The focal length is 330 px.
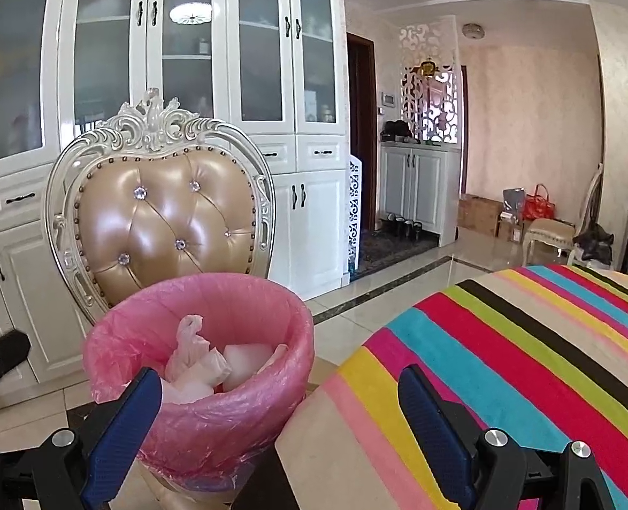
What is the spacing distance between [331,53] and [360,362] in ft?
6.093

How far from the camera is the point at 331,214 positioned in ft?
6.529

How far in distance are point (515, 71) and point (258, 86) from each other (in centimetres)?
339.7

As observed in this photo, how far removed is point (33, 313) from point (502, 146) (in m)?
4.507

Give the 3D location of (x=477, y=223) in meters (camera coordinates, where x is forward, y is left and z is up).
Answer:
(3.675, -1.999, 0.410)

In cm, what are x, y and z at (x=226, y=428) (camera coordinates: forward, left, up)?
(22.6, 6.7, -13.5)

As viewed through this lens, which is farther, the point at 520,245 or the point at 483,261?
the point at 520,245

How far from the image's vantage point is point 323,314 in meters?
1.906

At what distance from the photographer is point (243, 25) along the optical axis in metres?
1.273

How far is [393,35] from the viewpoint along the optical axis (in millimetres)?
3014

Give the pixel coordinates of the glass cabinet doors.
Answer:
(191,13)

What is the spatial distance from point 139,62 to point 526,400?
59.12 inches

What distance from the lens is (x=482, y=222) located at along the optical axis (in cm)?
361.9

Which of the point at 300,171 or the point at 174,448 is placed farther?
the point at 300,171

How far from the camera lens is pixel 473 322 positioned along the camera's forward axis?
1.243ft

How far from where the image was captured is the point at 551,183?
9.852ft

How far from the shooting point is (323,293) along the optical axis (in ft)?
7.053
